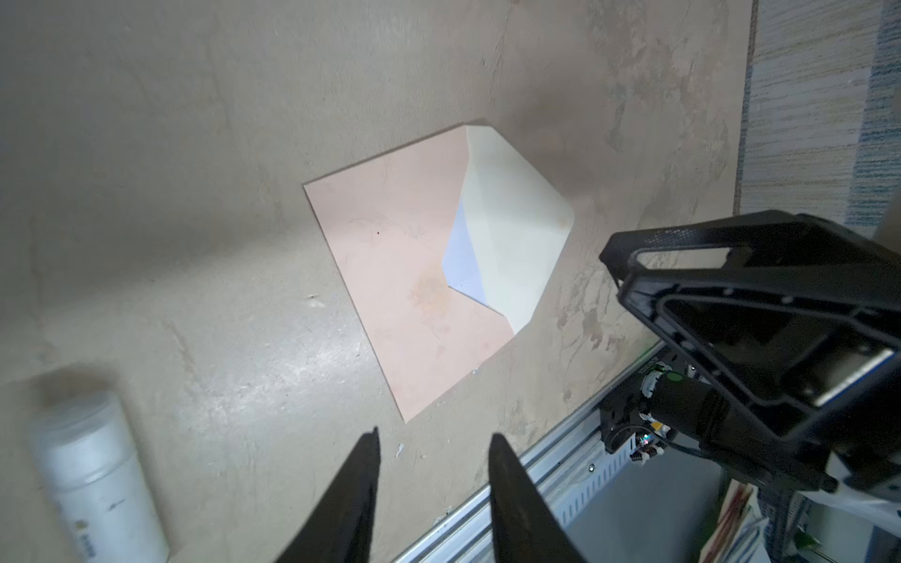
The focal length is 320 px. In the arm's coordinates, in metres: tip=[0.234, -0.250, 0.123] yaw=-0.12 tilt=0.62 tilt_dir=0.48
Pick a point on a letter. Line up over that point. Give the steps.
Letter: pixel (463, 263)
Spot straight below the gripper: (334, 340)
Offset right in the picture ≈ 0.092 m
Offset up in the picture ≈ 0.039 m
Picture right, in the arm's axes = (cos(yaw), sin(yaw)) = (cos(-0.12), sin(-0.12)) = (0.993, -0.120)
Picture up, in the arm's axes = (-sin(yaw), cos(yaw)) = (0.120, 0.993)
Move = offset right × picture right + offset up × picture up = 0.092 × (0.993, -0.120) + 0.039 × (0.120, 0.993) = (0.096, 0.028) m
Target = tip + move = (0.234, -0.250) + (0.096, 0.028) = (0.330, -0.222) m
Length of the move = √(0.096² + 0.028²) = 0.100 m
Already lined up (within 0.02 m)? 0.100 ≥ 0.02, so no
